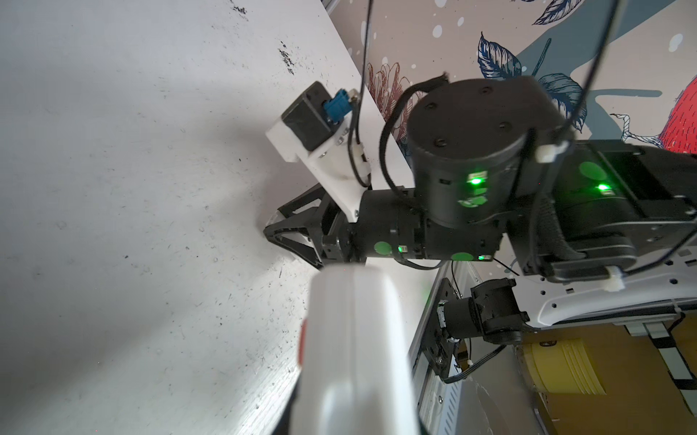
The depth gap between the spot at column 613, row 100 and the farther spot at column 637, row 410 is 156 mm.
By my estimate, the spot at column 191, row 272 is 206 mm from the camera.
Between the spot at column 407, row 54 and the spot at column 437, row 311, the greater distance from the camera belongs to the spot at column 407, row 54.
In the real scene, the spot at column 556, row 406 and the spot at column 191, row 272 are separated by 1040 mm, point to point.
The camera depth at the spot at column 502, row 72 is 546 mm.
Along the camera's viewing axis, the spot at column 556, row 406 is 727 mm out.
